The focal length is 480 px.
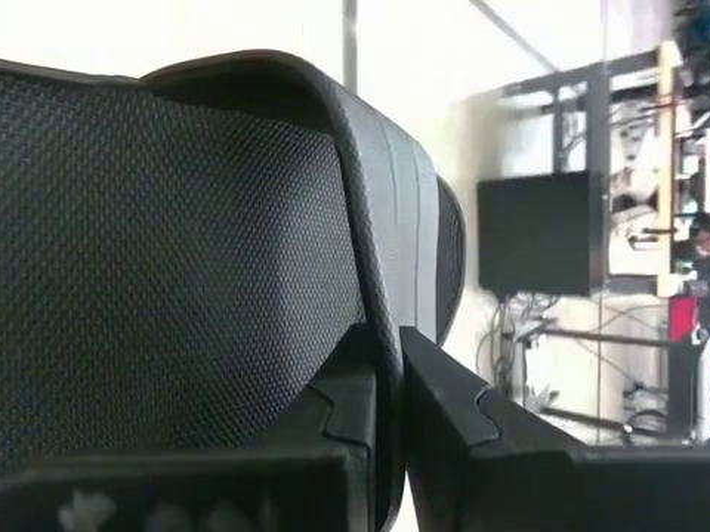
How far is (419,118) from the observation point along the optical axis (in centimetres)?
219.0

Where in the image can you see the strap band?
[377,333]

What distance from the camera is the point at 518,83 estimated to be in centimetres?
296.6

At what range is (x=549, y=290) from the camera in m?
2.362

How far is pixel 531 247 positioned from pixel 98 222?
2.488m

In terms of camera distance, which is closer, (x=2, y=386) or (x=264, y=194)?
(x=2, y=386)

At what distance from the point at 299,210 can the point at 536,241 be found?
96.24 inches

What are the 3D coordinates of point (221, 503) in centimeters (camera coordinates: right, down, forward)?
(-1.0, 1.8, 3.6)

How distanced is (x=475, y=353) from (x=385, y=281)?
265.2cm

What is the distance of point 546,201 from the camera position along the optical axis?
2351 millimetres

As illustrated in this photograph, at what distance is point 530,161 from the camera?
314.9cm

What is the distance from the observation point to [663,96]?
238.8 centimetres

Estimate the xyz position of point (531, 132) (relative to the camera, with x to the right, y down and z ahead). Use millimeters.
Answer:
(1157, -878, 3160)

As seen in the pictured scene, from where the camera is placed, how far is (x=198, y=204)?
4.46 inches

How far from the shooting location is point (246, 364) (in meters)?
0.119

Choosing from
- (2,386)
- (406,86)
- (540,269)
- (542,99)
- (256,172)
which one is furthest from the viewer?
(542,99)

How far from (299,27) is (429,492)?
1.780 metres

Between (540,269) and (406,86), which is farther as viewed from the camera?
(540,269)
